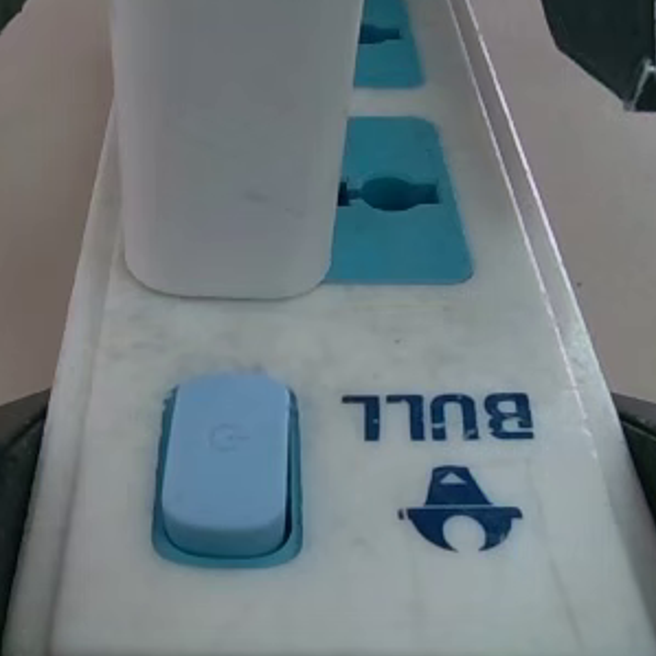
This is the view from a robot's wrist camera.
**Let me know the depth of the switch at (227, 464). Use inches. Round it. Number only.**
3

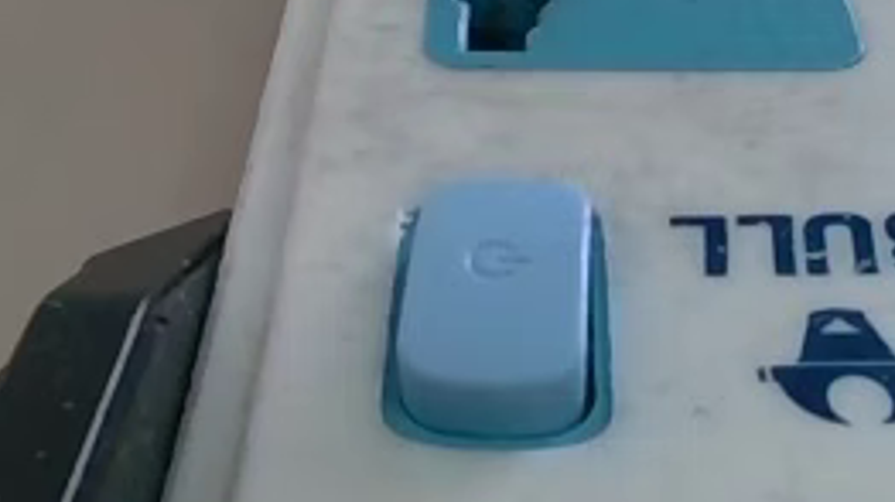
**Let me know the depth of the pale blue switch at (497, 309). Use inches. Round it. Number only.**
3

